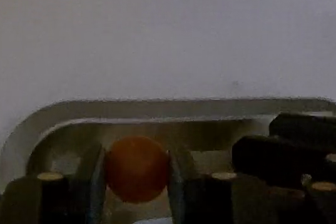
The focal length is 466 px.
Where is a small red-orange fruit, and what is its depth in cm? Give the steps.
Position in the image: (137, 169)
Edges: (136, 135), (136, 203)
Size in the image = 203 - 135 = 68 px
Real size ~ 2.0 cm
Depth = focal length * real size / size in the image = 466 * 2.0 / 68 = 13.7 cm
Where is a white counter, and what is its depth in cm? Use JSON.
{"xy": [7, 36], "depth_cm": 22.7}
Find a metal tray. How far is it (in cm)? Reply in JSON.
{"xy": [70, 121], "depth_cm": 19.2}
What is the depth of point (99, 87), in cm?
22.8
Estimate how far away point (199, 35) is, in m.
0.284
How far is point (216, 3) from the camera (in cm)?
31.5
